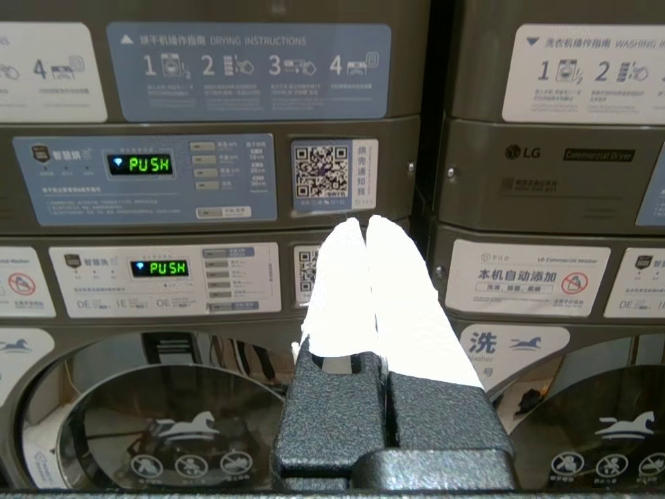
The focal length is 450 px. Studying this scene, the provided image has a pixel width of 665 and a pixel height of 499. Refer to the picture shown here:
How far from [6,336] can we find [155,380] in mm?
208

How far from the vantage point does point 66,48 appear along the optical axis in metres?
0.447

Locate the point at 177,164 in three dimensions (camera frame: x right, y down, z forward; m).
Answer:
(-0.175, -0.096, 0.509)

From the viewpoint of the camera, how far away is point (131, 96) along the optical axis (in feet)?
1.551

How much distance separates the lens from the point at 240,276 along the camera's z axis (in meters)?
0.585

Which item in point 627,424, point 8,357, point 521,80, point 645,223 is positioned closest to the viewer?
point 521,80

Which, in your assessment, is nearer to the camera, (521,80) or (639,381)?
(521,80)

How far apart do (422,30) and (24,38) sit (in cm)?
40.4

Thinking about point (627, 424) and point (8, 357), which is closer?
point (8, 357)

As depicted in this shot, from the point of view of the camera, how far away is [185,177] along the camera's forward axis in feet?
1.696

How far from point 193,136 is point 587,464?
82.5cm

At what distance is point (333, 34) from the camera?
0.464 meters

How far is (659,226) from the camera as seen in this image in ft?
1.807

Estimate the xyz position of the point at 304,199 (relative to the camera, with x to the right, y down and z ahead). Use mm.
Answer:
(-34, -61, 547)

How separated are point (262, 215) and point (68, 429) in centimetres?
49.2

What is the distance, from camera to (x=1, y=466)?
75.5 centimetres

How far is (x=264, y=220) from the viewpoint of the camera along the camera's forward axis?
551mm

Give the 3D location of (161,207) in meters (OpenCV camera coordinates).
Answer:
(-0.202, -0.050, 0.531)

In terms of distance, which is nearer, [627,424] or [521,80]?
[521,80]

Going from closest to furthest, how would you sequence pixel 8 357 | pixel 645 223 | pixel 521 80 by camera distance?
pixel 521 80 < pixel 645 223 < pixel 8 357

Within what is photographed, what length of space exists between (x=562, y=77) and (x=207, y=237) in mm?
435

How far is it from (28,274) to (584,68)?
0.690m

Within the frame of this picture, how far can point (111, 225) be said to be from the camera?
1.765 ft
